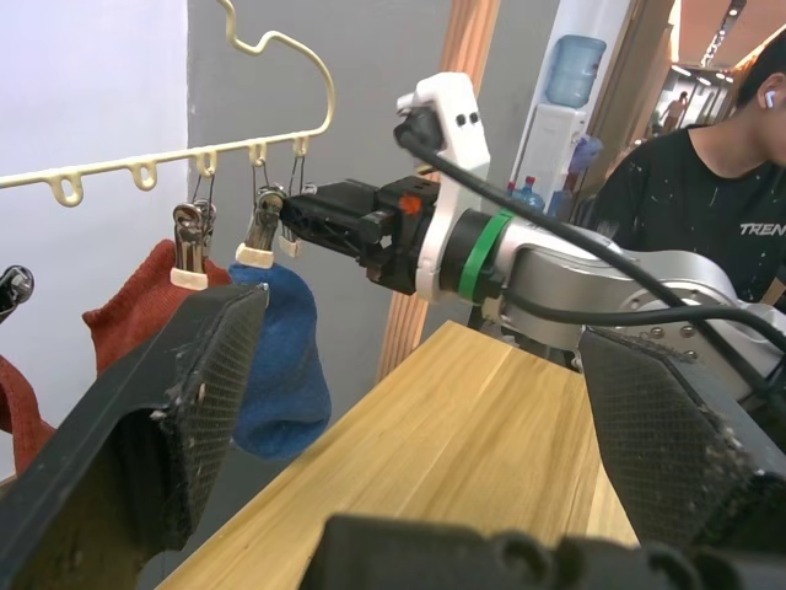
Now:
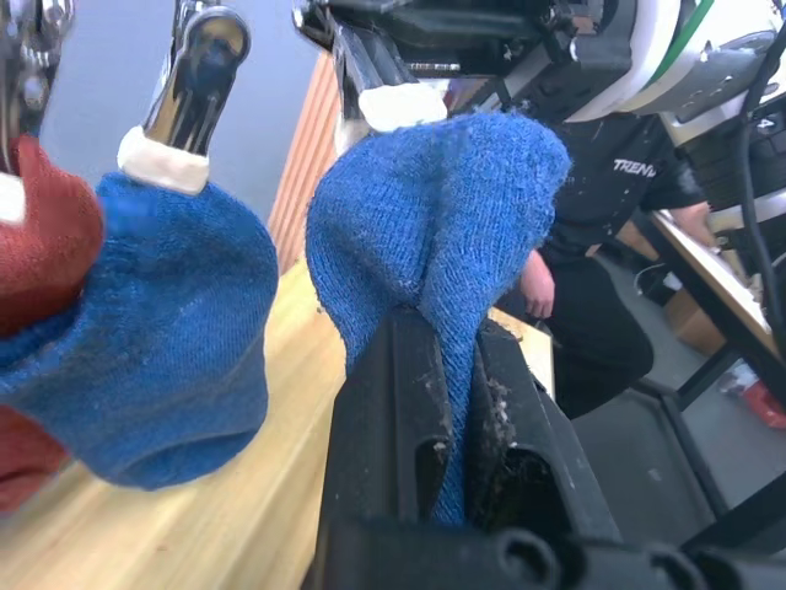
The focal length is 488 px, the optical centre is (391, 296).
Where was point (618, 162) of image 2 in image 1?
[745, 227]
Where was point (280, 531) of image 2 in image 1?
hidden
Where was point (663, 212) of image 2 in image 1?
out of view
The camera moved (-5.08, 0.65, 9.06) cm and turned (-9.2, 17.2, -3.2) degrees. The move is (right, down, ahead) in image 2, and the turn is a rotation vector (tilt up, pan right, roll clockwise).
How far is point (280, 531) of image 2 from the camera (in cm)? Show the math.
Match in image 1: hidden, so can't triangulate
Depth by eye ≈ 29.2 cm
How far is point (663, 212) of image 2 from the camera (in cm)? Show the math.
Match in image 1: out of view, so can't triangulate
Depth by eye ≈ 98.8 cm
